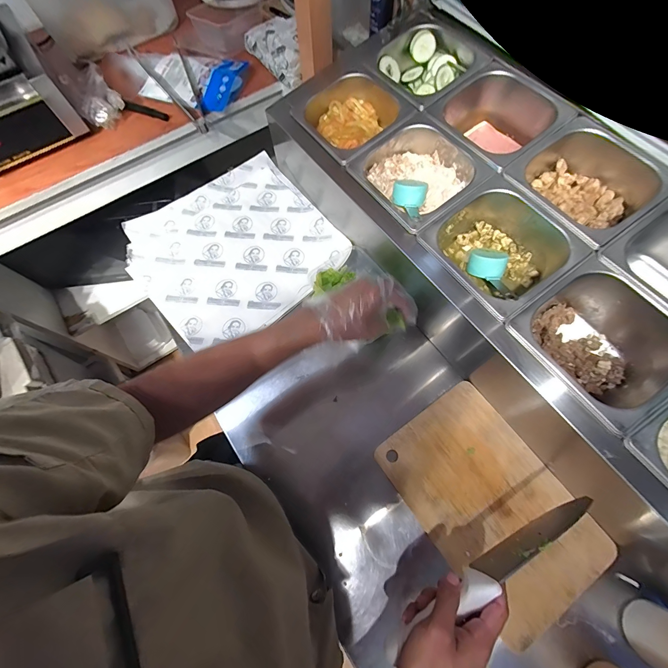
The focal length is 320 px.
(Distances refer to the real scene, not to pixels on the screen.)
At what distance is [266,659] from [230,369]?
0.238m

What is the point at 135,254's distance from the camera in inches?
25.01

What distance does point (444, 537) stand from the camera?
44.4 centimetres

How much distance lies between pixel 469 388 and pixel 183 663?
0.465m

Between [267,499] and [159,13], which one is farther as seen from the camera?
[159,13]

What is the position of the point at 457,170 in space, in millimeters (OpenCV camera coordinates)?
(203, -268, 516)

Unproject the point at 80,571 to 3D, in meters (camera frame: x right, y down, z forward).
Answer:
(-0.125, 0.117, 0.155)

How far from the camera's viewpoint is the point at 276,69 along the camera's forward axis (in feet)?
2.336

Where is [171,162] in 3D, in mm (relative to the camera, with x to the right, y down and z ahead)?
(-391, -411, 756)

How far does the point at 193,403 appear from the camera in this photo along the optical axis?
1.102 feet

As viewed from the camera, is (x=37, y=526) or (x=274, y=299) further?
(x=274, y=299)

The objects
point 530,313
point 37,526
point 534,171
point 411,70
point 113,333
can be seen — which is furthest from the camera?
point 113,333

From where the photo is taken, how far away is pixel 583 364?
449 millimetres

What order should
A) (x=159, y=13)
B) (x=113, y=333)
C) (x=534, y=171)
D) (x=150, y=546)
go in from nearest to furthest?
1. (x=150, y=546)
2. (x=534, y=171)
3. (x=159, y=13)
4. (x=113, y=333)

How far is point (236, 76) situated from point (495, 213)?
648 millimetres

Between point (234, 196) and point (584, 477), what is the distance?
814mm

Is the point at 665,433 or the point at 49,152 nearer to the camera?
the point at 665,433

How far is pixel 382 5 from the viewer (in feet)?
2.024

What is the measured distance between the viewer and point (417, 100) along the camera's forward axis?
0.550 meters

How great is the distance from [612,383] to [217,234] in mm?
719

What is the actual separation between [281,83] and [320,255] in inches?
17.74

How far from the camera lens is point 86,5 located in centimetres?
78.0

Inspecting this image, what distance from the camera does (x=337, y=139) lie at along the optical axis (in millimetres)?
570
